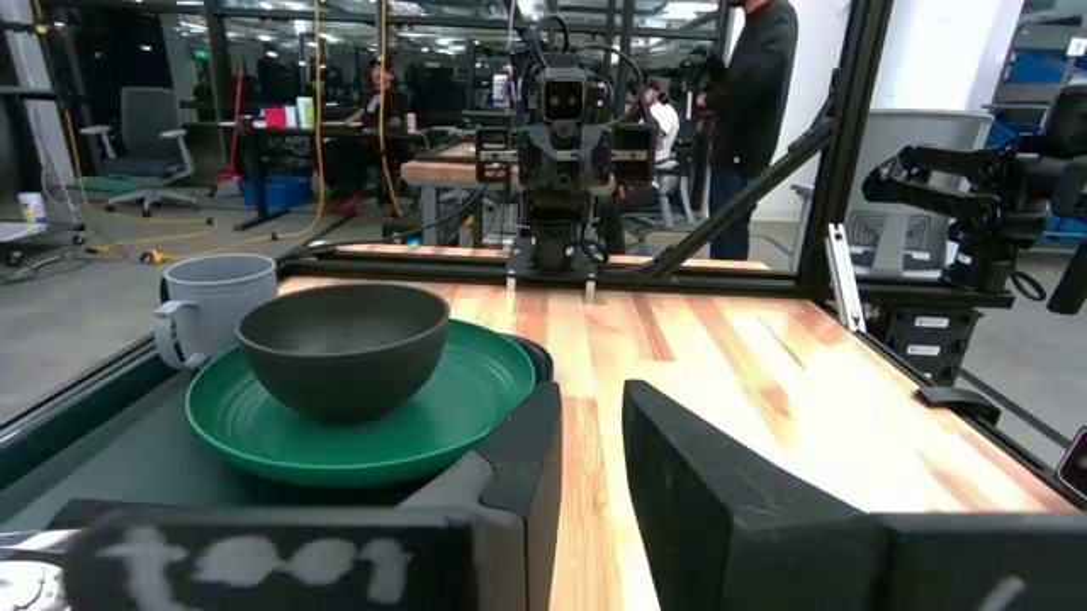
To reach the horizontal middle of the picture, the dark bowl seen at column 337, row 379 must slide right.
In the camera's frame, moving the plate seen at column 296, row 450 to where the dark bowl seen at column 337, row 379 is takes 2 inches right, 2 inches up and 1 inch back.
